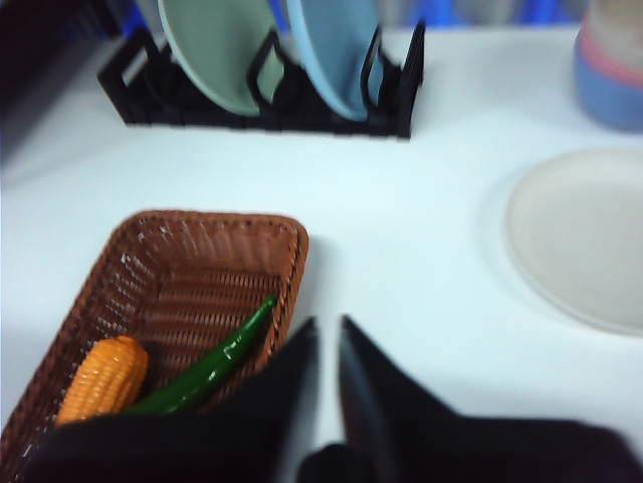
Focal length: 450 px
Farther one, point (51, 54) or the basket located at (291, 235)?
I'd go with point (51, 54).

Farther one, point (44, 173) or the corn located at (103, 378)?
I'd go with point (44, 173).

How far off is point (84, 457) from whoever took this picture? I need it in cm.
About 5.3 cm from the camera.

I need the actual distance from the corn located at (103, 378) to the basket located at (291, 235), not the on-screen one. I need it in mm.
~187 mm

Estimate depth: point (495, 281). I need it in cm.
It's about 42.3 cm away.

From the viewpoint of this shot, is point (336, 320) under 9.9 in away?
Nope.

